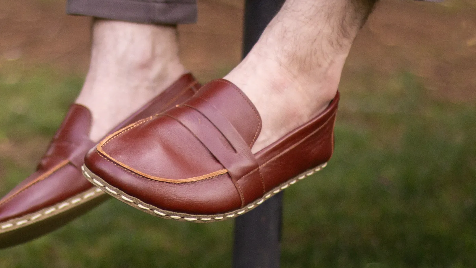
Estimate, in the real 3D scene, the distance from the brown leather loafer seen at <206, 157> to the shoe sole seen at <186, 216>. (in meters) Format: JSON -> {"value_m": 0.06}
